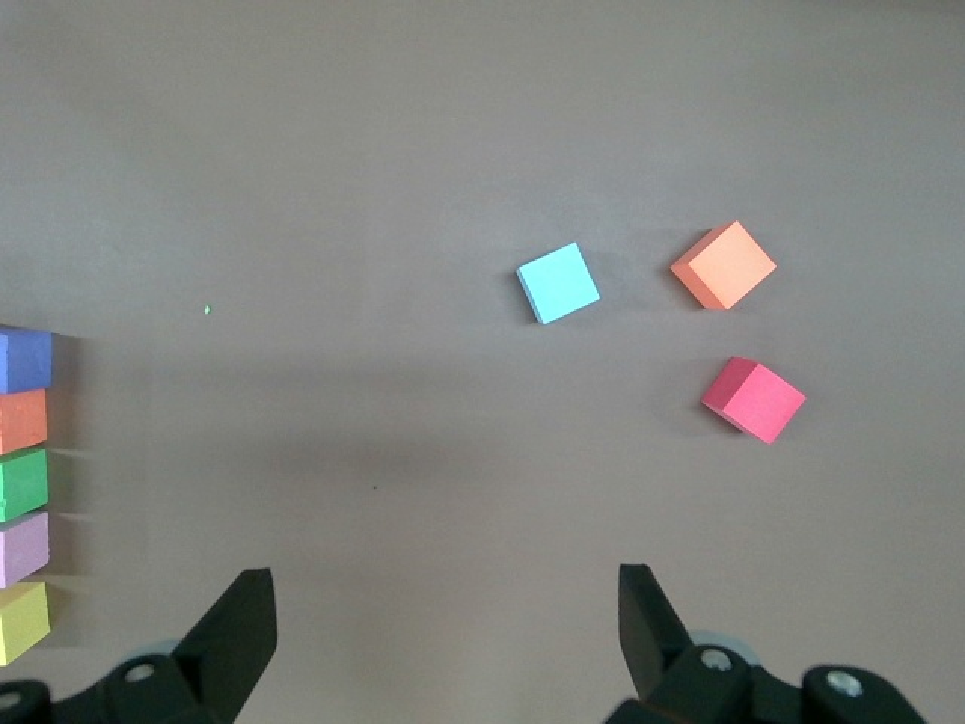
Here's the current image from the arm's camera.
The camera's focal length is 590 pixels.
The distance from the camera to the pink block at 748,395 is 0.57 m.
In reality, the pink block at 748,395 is 0.08 m wide.
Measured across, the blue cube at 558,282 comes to 0.06 m.
